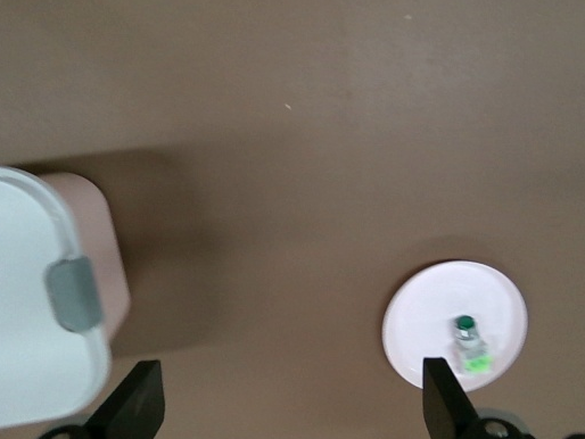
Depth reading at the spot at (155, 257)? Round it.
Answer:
~55 cm
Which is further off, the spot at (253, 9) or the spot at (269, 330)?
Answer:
the spot at (269, 330)
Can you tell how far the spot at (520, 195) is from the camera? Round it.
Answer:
~53 cm
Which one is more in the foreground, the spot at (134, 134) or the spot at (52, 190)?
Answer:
the spot at (52, 190)
